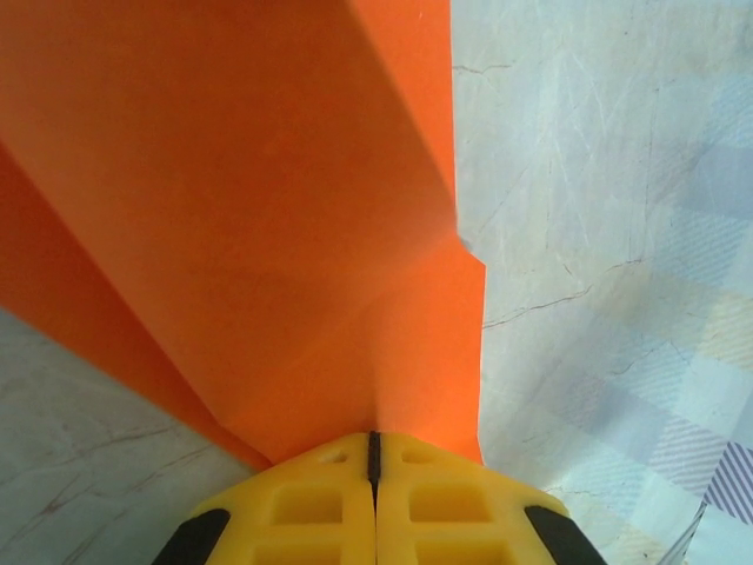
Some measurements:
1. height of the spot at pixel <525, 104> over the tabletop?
0.0 cm.
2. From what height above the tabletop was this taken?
5.7 cm.
